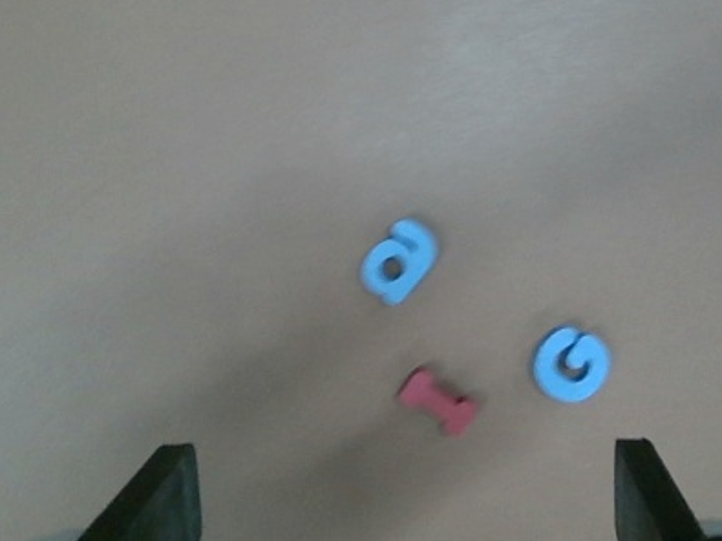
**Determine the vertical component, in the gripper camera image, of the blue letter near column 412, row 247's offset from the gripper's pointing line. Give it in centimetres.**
up by 2.2

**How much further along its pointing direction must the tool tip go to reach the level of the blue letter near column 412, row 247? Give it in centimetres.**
13.9

